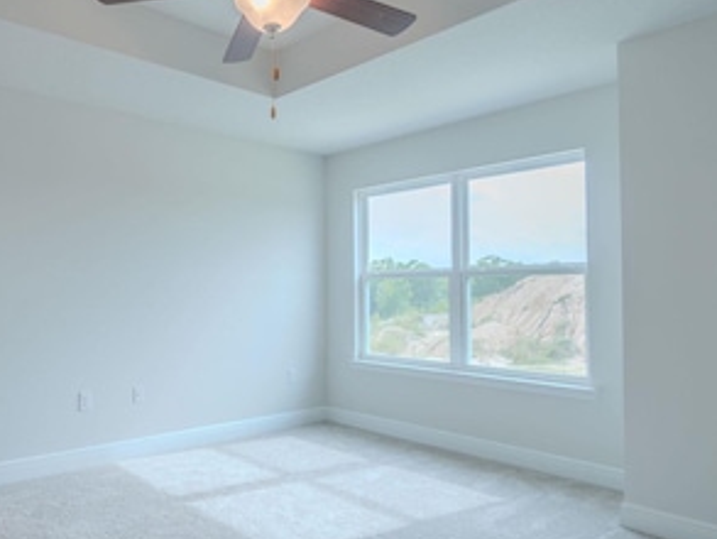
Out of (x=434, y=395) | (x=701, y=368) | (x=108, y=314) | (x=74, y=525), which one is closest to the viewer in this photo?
(x=74, y=525)

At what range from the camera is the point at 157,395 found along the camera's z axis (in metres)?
4.14

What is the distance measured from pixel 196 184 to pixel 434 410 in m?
2.53

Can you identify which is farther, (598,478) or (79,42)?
(598,478)

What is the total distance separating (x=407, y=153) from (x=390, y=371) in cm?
176

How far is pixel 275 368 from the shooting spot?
5.12m

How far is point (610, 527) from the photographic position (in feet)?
10.9

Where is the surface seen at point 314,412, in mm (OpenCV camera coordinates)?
(-433, 1316, 5429)

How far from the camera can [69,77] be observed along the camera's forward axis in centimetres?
334

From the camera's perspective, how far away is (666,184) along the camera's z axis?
11.2ft

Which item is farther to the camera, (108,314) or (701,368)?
(108,314)

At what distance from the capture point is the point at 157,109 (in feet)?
13.3

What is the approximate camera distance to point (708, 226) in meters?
3.30

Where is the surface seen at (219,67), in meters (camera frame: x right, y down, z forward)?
(-0.87, -1.21, 3.66)

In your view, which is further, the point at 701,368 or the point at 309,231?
the point at 309,231

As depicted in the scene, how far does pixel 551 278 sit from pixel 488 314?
0.50m

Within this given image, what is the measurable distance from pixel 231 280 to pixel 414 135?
6.00 ft

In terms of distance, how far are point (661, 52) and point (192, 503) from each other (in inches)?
129

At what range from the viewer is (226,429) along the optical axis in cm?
461

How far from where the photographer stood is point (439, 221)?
16.5ft

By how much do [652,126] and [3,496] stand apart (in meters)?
3.92

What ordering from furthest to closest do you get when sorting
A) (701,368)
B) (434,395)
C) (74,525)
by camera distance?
(434,395) → (701,368) → (74,525)

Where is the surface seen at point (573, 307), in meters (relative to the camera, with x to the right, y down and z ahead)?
(1.30, 0.28, 4.37)
